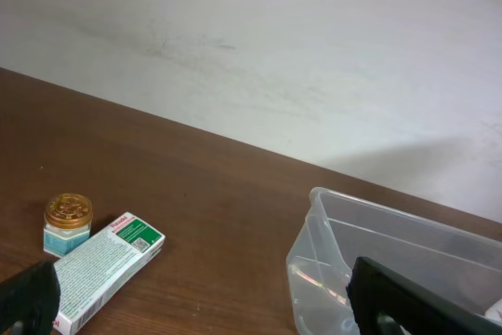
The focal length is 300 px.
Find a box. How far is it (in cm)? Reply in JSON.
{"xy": [96, 269], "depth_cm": 24.8}
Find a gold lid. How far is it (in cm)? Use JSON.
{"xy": [69, 209], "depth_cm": 26.6}
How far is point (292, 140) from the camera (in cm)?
63.3
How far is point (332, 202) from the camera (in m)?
0.33
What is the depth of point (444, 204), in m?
0.66
